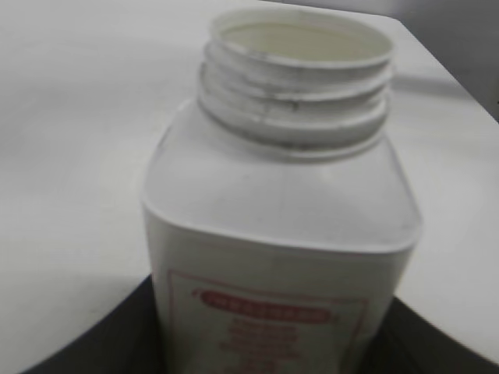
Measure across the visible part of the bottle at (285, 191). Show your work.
Actual size ≈ 16.5 cm
Edge pixels: (143, 191), (409, 191)
Size in pixels = 409 - 143 = 266 px
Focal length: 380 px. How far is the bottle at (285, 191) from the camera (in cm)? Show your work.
Depth = focal length × actual size / size in pixels = 380 × 16.5 / 266 = 23.6 cm
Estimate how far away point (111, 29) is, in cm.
43.9
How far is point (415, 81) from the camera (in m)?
0.404
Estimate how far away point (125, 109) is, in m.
0.294
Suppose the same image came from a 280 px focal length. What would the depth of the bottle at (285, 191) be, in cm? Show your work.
Depth = focal length × actual size / size in pixels = 280 × 16.5 / 266 = 17.4 cm
